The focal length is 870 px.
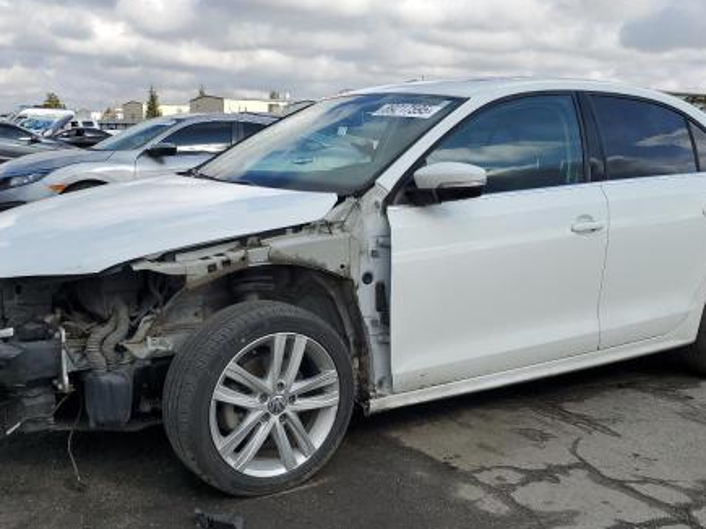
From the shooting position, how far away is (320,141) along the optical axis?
4332 mm

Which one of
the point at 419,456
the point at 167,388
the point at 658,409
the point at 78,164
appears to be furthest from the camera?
the point at 78,164

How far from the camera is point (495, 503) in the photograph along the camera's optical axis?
338cm

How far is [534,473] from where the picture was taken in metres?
3.68

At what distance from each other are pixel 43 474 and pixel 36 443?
351 mm

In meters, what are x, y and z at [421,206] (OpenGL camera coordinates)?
(0.29, 0.24, -3.71)

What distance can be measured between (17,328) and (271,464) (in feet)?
3.59

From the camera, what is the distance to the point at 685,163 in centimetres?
476

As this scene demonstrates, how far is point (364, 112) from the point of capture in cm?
438

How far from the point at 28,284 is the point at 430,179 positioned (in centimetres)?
161

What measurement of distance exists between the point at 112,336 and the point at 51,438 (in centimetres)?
97

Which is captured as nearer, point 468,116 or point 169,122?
point 468,116

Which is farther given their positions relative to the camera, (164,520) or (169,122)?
(169,122)

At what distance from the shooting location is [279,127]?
195 inches

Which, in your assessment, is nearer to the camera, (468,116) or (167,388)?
(167,388)

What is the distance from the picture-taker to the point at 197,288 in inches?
135

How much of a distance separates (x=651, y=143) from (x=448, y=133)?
4.48ft

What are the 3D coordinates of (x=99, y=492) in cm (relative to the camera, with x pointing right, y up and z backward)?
(-101, -91, -347)

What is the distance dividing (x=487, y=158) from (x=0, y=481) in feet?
8.25

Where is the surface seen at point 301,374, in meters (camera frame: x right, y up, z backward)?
(-0.21, -0.45, -3.57)

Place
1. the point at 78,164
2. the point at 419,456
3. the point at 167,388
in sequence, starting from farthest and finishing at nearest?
the point at 78,164
the point at 419,456
the point at 167,388

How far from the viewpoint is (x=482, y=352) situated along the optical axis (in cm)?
394

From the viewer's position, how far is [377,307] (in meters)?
3.67
